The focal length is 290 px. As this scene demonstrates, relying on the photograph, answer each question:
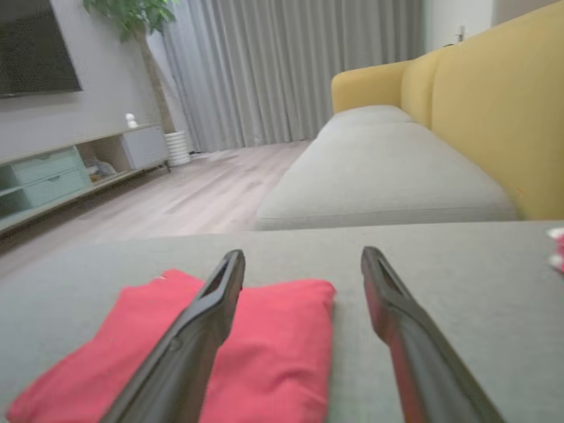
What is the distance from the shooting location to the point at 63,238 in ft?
5.920

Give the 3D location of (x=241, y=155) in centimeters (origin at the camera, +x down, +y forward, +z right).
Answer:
(-64.1, 343.7, -46.5)

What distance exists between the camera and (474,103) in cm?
82.1

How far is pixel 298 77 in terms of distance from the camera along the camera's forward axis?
350.9 centimetres

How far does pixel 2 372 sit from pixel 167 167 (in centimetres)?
314.4

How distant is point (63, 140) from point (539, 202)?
2.959 metres

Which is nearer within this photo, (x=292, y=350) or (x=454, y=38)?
(x=292, y=350)

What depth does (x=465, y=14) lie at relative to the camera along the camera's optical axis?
1735 millimetres

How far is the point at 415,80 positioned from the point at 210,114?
281.6 centimetres

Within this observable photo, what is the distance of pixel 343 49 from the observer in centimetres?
328.7

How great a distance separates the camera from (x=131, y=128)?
8.780ft

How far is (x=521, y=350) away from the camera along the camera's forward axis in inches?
7.20

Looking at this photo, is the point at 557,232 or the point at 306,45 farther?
the point at 306,45

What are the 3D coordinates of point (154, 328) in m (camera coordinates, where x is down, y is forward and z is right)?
(0.092, 0.226, -0.100)

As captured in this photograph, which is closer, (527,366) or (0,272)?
(527,366)

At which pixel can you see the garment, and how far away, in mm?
[251, 346], 188 mm

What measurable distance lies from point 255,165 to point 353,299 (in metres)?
2.604

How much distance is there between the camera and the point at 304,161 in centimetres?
95.9
